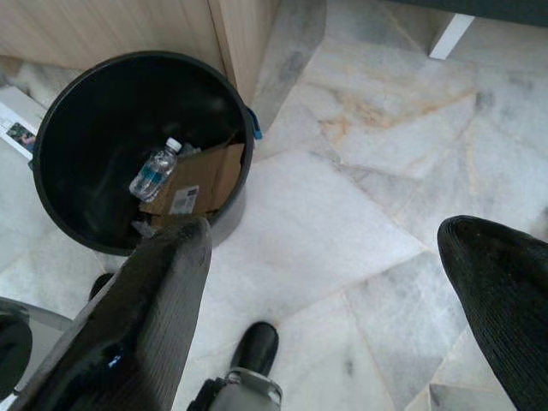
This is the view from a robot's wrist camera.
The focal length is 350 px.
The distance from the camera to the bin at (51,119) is 47.8 centimeters.
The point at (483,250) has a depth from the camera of 7.9 centimeters.
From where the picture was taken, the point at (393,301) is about 67.8 centimeters away.
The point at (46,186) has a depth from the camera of 46.4 centimeters.
